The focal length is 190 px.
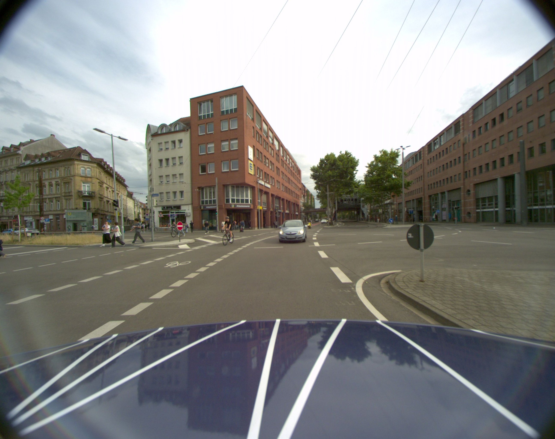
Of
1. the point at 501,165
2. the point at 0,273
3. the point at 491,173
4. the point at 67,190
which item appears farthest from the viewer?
the point at 67,190

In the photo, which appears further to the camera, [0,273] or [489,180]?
[489,180]

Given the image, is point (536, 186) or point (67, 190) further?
point (67, 190)

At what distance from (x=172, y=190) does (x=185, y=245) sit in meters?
25.2

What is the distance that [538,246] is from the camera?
9.20m

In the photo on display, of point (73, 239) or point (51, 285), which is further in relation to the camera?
point (73, 239)

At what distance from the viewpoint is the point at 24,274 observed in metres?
7.25

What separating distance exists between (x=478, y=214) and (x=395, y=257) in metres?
39.0

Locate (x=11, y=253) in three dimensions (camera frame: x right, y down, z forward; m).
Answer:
(-17.43, 2.05, 12.72)

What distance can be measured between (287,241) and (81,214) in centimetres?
4518

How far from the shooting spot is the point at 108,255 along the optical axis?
10553mm

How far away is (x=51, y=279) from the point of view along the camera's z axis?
6.44 meters

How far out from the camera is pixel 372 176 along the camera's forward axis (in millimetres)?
46827

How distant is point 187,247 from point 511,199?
42412 millimetres

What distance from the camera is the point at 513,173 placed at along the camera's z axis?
26.0 metres

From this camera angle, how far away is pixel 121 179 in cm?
6613

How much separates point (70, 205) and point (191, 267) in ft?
177

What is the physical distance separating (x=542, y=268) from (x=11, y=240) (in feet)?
116

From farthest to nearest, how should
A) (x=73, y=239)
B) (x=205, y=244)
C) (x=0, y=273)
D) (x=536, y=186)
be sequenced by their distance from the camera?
(x=536, y=186) → (x=73, y=239) → (x=205, y=244) → (x=0, y=273)

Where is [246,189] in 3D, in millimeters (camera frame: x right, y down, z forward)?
(-5475, -5449, 32861)

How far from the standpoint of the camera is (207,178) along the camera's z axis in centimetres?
3171

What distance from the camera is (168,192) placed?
34.0 m

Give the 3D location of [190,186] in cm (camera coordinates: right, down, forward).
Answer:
(-1479, -584, 3277)
